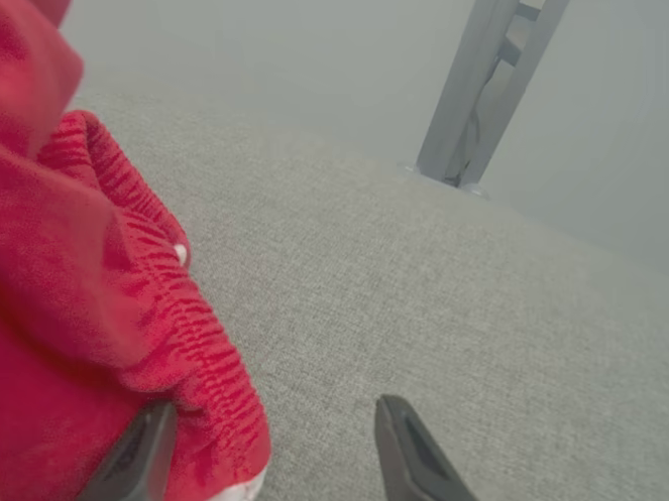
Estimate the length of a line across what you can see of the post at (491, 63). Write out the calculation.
Real size: about 7.4 cm
Edges: (458, 47), (529, 82)
Apparent size = sqrt((529 - 458)^2 + (82 - 47)^2) = 79 px
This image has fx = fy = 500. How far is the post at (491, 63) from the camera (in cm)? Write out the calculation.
Distance = focal length * real size / apparent size = 500 * 7.4 / 79 = 46.8 cm
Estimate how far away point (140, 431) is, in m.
0.092
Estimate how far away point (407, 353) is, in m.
0.169
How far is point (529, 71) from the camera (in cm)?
45.5
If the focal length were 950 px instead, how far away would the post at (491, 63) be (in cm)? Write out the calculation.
Distance = focal length * real size / apparent size = 950 * 7.4 / 79 = 89.0 cm
